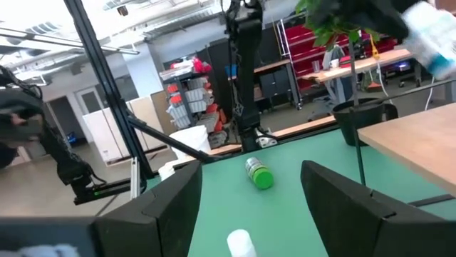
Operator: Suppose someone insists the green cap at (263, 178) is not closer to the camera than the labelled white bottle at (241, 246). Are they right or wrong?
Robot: Right
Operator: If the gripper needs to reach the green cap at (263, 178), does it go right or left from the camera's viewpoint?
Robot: Right
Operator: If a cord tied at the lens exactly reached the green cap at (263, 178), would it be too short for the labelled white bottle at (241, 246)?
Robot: No
